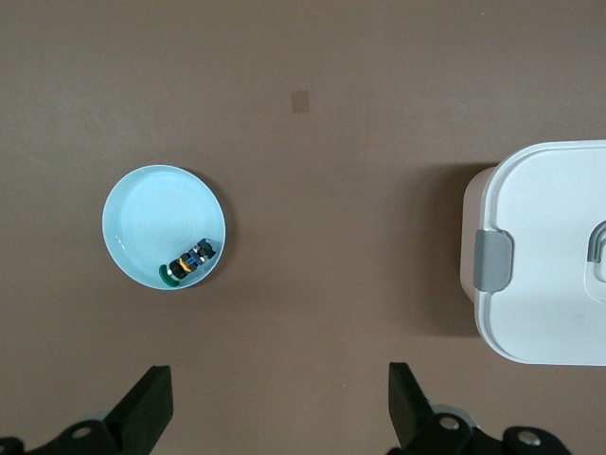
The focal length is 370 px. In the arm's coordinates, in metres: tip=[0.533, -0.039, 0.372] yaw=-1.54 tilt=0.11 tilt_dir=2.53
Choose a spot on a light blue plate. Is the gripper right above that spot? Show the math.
Light blue plate: pixel (161, 209)
Spot straight below the gripper: (316, 228)
Error right in the picture ≈ -0.230 m
Error up in the picture ≈ 0.030 m
Picture right, in the arm's axes = (cos(yaw), sin(yaw)) = (cos(-1.54), sin(-1.54)) = (0.031, -1.000)
Picture up, in the arm's axes = (-sin(yaw), cos(yaw)) = (1.000, 0.031)
Move = error right * picture right + error up * picture up = -0.230 * (0.031, -1.000) + 0.030 * (1.000, 0.031) = (0.023, 0.231) m
New position = tip + move = (0.533, -0.039) + (0.023, 0.231) = (0.556, 0.192) m
Distance to move = sqrt(0.023^2 + 0.231^2) = 0.232 m
Lined up (within 0.02 m)? 0.232 >= 0.02, so no
